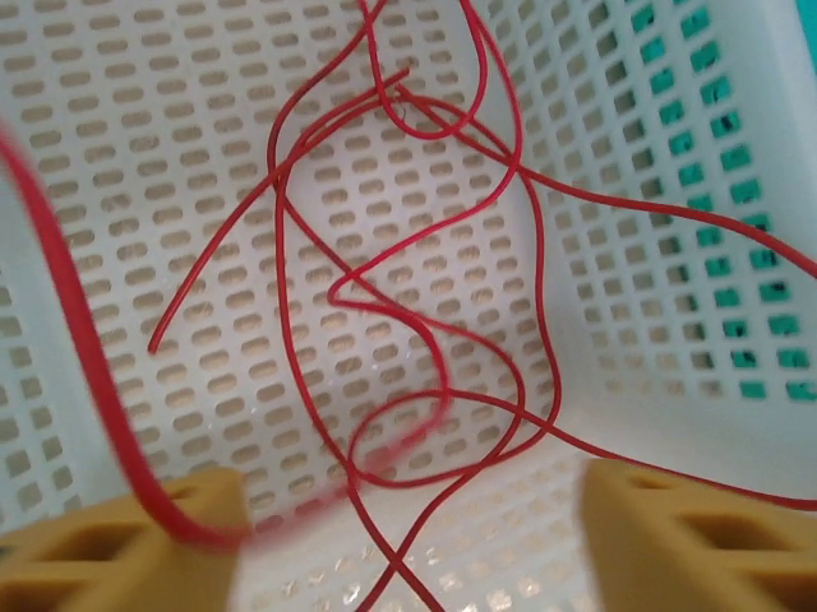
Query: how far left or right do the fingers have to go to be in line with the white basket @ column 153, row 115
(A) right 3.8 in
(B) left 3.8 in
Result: B
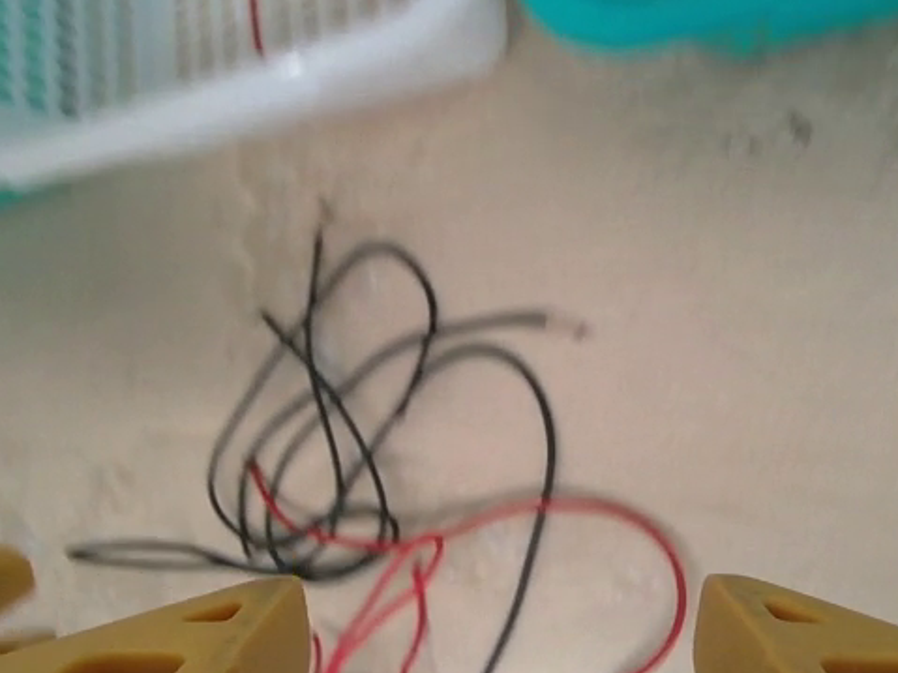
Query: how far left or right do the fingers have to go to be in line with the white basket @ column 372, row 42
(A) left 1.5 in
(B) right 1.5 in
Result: A
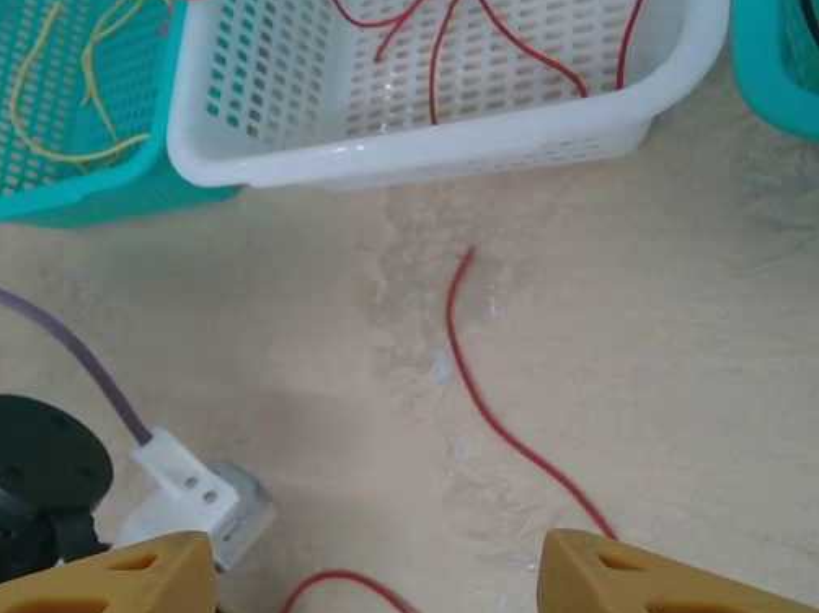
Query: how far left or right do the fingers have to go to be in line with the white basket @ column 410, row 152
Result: Right 0.5 in
